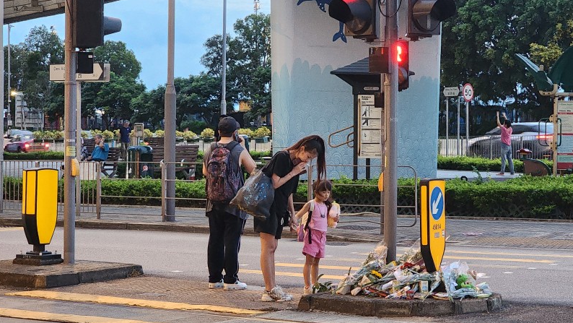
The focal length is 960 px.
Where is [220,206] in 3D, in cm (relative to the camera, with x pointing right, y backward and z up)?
(-68, -992, -46)

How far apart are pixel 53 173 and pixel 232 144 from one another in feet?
8.30

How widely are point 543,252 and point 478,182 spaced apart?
6374 millimetres

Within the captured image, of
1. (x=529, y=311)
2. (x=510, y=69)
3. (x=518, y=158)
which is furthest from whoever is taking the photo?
(x=510, y=69)

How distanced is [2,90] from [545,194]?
36.3 ft

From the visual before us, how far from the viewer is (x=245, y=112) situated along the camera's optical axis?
69.2m

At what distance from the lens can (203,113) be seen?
72.5 metres

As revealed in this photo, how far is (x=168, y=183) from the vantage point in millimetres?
18202

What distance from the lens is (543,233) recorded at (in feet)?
52.1

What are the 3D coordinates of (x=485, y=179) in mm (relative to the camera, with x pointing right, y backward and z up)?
(4865, -23298, -442)

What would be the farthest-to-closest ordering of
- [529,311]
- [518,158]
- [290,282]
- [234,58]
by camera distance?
[234,58] > [518,158] > [290,282] > [529,311]

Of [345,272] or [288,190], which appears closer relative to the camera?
[288,190]

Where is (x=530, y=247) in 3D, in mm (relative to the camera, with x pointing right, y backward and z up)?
(3671, -14330, -1295)

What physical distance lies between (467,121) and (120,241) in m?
22.0

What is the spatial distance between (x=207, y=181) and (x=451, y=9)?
10.2 feet

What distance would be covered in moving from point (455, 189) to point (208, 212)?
9.51 meters

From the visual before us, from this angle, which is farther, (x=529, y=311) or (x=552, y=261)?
(x=552, y=261)

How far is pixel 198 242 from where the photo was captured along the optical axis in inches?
604

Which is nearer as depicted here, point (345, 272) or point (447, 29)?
point (345, 272)

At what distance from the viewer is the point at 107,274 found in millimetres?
10864

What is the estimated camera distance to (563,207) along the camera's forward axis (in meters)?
17.9

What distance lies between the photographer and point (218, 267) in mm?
10159

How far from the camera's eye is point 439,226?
9123mm
